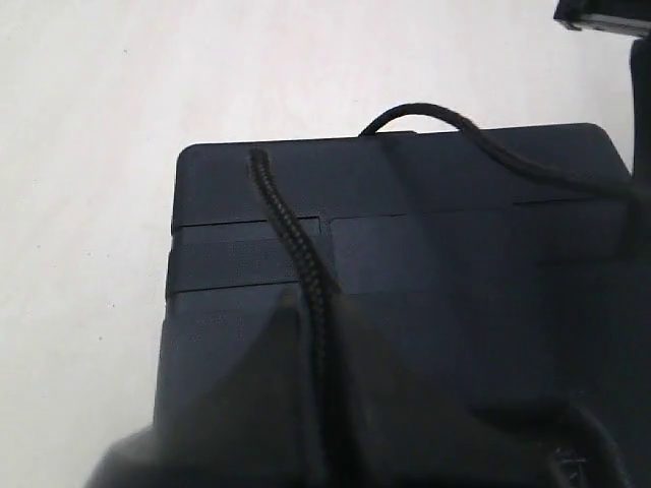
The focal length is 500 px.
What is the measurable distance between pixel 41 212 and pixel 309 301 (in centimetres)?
31.8

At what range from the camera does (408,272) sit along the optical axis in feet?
0.84

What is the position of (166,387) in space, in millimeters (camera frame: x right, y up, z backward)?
(-70, -74, -223)

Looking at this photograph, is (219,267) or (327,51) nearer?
(219,267)

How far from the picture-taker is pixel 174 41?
0.47 metres

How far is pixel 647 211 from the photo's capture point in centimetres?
27.6

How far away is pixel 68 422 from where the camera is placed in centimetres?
27.7

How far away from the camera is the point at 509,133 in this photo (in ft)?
1.02

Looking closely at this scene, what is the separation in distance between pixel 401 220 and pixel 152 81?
27.9cm

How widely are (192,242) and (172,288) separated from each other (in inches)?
1.08

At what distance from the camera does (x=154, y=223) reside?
351 millimetres

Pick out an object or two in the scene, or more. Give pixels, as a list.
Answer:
- black cord [290, 244]

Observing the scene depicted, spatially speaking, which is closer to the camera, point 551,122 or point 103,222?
point 103,222

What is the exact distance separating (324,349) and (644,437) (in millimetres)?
185

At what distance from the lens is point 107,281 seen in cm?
32.6

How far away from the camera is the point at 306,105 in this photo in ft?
1.38

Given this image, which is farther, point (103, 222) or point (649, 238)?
point (103, 222)

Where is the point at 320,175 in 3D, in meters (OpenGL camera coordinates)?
(-0.002, 0.027, -0.292)
